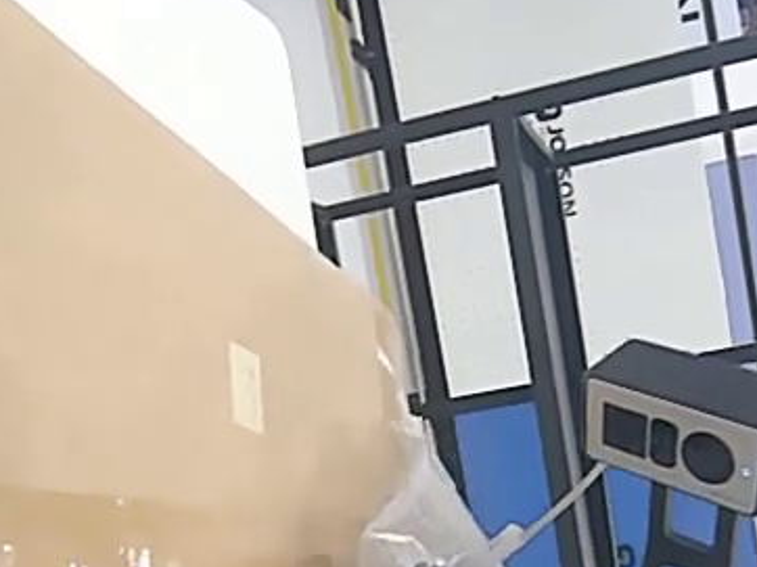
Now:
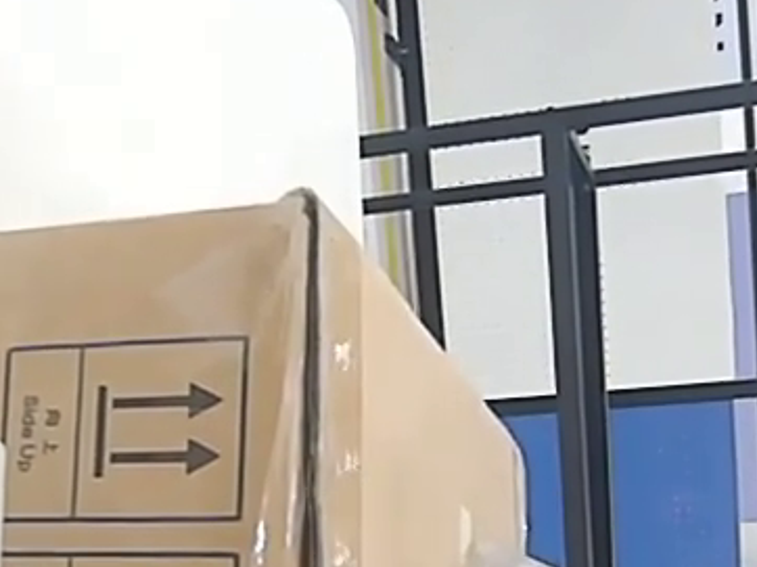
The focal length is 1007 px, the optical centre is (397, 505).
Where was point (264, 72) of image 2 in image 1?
[185, 88]
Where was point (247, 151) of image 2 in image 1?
hidden
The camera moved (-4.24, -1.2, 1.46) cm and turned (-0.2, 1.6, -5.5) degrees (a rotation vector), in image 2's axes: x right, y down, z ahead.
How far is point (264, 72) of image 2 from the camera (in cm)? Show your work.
Match in image 1: (185, 88)
Lens distortion: small
Without the rotation = (185, 88) rotated by (0.2, -1.6, 5.5) degrees = (197, 62)
Parallax in x = 197 - 264 = -67 px
Pixels from centre = 197 - 397 = -200 px
Depth = (focal length × move right - pixels from centre × move ahead) / parallax = (1007 × (-4.24) - (-200) × 1.46) / (-67) = (-4269.68 - (-292)) / (-67) = -3977.68 / (-67) = 59.4 cm
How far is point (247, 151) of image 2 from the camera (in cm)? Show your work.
Match in image 1: hidden, so can't triangulate
Estimated depth ≈ 56.1 cm
